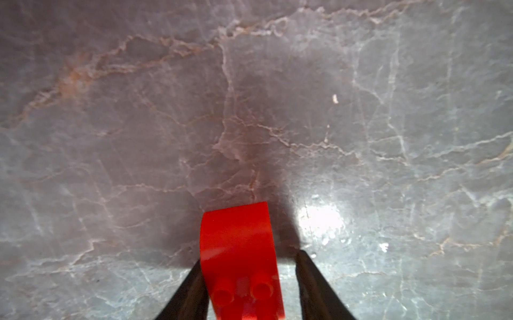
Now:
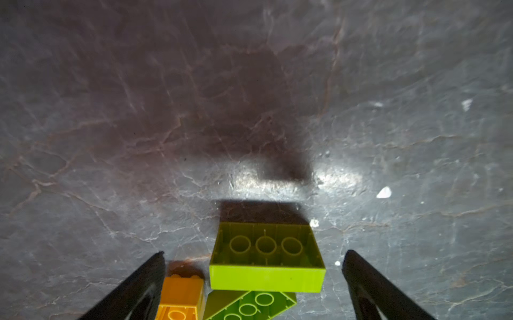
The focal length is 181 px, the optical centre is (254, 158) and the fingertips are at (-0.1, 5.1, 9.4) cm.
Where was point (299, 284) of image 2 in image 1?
out of view
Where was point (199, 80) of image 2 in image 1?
[113, 210]
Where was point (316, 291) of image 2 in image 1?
out of view
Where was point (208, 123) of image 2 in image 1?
[124, 249]
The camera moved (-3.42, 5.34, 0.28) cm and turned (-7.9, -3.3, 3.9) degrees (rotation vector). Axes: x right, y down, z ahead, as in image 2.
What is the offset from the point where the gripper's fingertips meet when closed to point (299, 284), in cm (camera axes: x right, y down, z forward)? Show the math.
In image 1: out of view, so can't triangulate
Depth by eye: about 10.2 cm
Right of the camera: about 2.6 cm
Down from the camera: about 6.7 cm
From the fingertips = (right, down, depth) - fingertips = (2.6, 6.7, 10.2) - (-0.1, 5.1, 9.4) = (2.7, 1.6, 0.8) cm
If I closed now, would that point be between the fingertips? maybe
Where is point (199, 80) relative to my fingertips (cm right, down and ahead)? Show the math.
In image 1: (113, 210)
Lens distortion: small
With the camera's turn undone = (113, 210) rotated by (7.9, 3.3, -3.9) degrees = (136, 191)
Parallax in y = 191 - 80 = 111 px
Pixels from centre = 191 - 158 = 33 px
Depth = (focal length * move down - pixels from centre * move ahead) / parallax = (181 * 5.34 - 33 * 0.28) / 111 = (966.54 - 9.24) / 111 = 957.3 / 111 = 8.6 cm
Right of the camera: about -2.6 cm
Down from the camera: about -3.5 cm
From the fingertips = (right, down, depth) - fingertips = (-2.6, -3.5, 8.6) - (-0.1, 5.1, 9.4) = (-2.5, -8.6, -0.8) cm
If I closed now, would that point be between the fingertips? no
